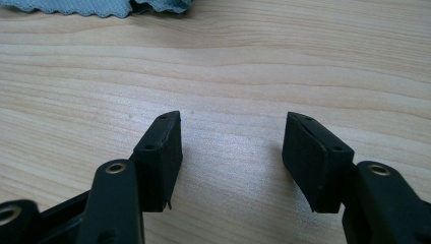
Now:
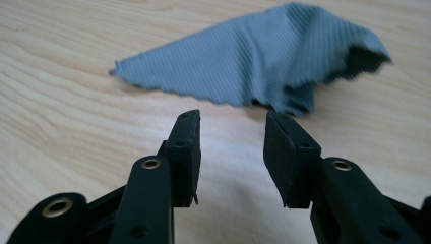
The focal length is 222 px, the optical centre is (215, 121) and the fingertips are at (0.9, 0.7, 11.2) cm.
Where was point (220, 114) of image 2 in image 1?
[105, 26]
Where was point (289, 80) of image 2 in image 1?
out of view
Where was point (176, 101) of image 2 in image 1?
[59, 19]
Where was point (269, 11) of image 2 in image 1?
out of view
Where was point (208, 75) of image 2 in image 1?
out of view
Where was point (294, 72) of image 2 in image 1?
out of view
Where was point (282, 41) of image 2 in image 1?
out of view
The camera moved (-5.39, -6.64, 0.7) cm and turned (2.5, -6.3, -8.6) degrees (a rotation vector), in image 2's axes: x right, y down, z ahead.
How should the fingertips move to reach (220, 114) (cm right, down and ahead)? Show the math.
Same point in image 1: (105, 26)
Lens distortion: small
Without the rotation = (105, 26) rotated by (-2.5, 6.3, 8.6) degrees = (149, 28)
Parallax in y = 28 - 114 = -86 px
Pixels from centre = 28 - 121 = -93 px
Depth = (focal length * move down - pixels from centre * move ahead) / parallax = (222 * (-6.64) - (-93) * 0.7) / (-86) = (-1474.08 - (-65.1)) / (-86) = -1408.98 / (-86) = 16.4 cm
Right of the camera = (x - centre x) * depth / focal length = (220 - 215) * 16.4 / 222 = 0.4 cm
Down from the camera = (y - centre y) * depth / focal length = (114 - 121) * 16.4 / 222 = -0.5 cm
Offset = (right, down, depth) - fingertips = (0.4, -0.5, 16.4) - (0.9, 0.7, 11.2) = (-0.5, -1.2, 5.2) cm
If I closed now, would that point be between the fingertips? no
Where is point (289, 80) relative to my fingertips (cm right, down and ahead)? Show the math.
Same point in image 1: out of view, so can't triangulate
Depth ~ 16.6 cm
Right of the camera = (x - centre x) * depth / focal length = (289 - 215) * 16.6 / 222 = 5.5 cm
Down from the camera = (y - centre y) * depth / focal length = (80 - 121) * 16.6 / 222 = -3.1 cm
Offset = (right, down, depth) - fingertips = (5.5, -3.1, 16.6) - (0.9, 0.7, 11.2) = (4.6, -3.8, 5.4) cm
If I closed now, would that point be between the fingertips? no
